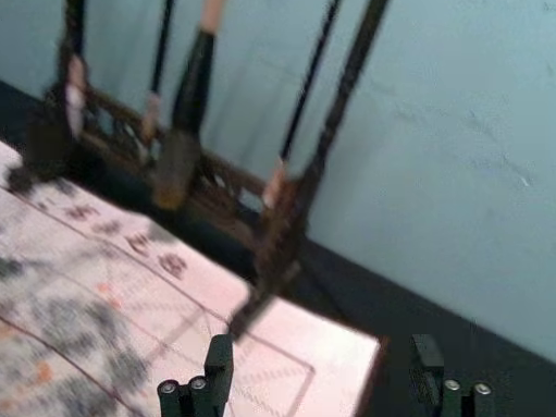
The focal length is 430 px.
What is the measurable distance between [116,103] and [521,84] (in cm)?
34.0

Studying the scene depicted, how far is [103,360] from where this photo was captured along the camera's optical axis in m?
0.284

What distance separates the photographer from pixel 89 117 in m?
0.422

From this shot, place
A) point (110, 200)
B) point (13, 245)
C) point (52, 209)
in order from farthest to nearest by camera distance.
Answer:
point (110, 200) → point (52, 209) → point (13, 245)

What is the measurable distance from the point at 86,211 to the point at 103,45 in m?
0.215

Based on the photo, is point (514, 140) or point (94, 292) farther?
point (514, 140)

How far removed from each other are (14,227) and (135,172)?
0.352ft

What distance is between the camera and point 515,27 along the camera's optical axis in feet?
1.086

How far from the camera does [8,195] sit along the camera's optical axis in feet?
1.313

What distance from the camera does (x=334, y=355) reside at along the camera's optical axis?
0.337 m

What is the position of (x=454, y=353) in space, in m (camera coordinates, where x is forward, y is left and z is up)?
(0.373, -0.158, -0.130)

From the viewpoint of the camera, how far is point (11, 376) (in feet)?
0.855

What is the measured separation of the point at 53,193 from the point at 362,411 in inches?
13.36

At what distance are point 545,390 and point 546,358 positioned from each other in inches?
1.76

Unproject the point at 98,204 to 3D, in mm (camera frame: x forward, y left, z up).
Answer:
(424, 173, 4)

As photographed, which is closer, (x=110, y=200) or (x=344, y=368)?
(x=344, y=368)

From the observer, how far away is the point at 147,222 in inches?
16.07

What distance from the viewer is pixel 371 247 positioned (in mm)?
443

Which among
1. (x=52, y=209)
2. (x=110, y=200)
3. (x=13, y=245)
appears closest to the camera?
(x=13, y=245)

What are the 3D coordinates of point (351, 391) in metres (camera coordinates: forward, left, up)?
(0.312, -0.055, -0.135)

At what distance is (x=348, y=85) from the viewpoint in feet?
0.876

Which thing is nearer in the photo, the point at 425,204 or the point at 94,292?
the point at 94,292

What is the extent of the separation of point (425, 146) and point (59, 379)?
0.338m
